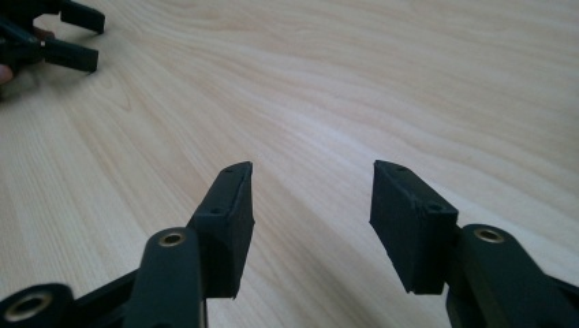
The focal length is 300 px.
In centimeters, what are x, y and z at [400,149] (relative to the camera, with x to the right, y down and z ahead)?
(6.7, -0.8, 17.9)

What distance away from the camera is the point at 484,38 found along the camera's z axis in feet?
0.704

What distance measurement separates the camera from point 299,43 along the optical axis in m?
0.257

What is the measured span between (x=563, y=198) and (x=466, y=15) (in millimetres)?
160

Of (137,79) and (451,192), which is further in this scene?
(137,79)

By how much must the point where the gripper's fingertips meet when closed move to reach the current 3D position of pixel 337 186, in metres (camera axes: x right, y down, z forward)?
(0.020, 0.007, 0.062)

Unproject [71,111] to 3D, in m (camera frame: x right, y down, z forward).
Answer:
(-0.201, -0.048, 0.273)

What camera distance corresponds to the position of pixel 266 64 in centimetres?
25.0

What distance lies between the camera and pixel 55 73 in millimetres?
319

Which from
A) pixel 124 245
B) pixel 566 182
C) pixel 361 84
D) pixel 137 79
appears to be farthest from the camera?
pixel 137 79

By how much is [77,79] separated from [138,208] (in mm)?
199

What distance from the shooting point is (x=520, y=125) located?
0.171m

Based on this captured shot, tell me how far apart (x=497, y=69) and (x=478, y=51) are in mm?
22

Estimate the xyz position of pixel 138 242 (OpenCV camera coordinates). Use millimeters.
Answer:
(-91, 48, 179)

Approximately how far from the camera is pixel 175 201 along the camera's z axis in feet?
0.625

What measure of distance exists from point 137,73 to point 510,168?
30.9 cm

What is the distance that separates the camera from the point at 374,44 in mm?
236

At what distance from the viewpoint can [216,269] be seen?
0.074 m

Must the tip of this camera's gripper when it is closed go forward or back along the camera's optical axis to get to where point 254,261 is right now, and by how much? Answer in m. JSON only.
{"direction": "forward", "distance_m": 0.048}

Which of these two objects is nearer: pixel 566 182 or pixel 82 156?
pixel 566 182

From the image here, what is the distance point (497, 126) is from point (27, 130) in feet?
1.232

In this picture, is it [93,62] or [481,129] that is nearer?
[481,129]

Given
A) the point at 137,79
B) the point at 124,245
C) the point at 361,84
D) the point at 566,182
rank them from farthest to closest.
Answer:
1. the point at 137,79
2. the point at 361,84
3. the point at 124,245
4. the point at 566,182

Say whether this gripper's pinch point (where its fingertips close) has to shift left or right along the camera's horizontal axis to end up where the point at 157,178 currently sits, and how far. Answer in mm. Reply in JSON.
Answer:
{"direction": "left", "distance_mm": 99}

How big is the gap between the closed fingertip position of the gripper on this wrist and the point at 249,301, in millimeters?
79

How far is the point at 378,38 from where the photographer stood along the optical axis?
238mm

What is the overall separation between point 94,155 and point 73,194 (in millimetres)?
35
